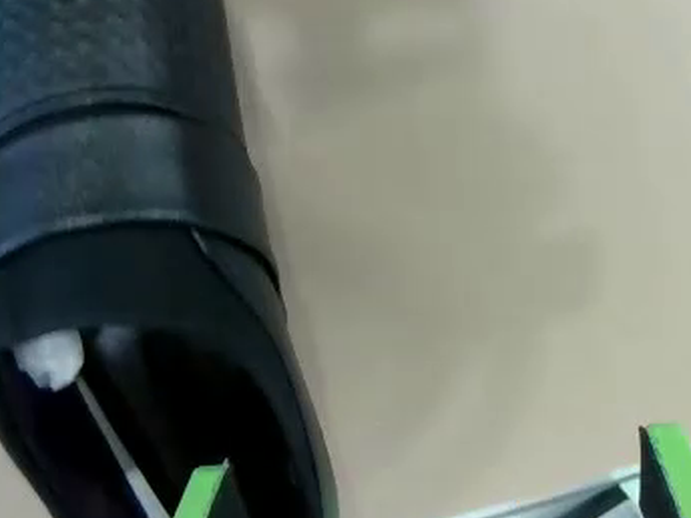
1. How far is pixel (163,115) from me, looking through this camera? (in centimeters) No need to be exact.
14
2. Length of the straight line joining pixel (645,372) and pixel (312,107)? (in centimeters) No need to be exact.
16
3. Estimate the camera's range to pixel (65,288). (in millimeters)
122
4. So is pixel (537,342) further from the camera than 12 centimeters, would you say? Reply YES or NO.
YES
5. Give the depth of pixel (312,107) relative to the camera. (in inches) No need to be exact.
8
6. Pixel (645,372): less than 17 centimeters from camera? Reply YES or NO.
NO
